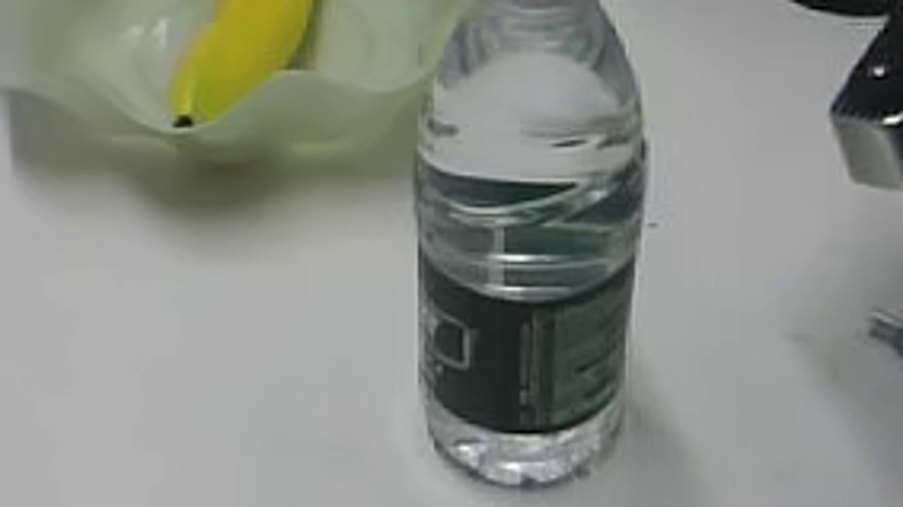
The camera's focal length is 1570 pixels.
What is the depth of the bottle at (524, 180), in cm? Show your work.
Real span ~ 5.5 cm
Edge pixels: (416, 180), (642, 180)
Span in pixels = 642 - 416 = 226 px
Distance from the camera = focal length * real span / span in pixels = 1570 * 5.5 / 226 = 38.2 cm
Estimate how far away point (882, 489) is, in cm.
44.6
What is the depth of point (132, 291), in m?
0.52
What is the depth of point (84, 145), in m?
0.57
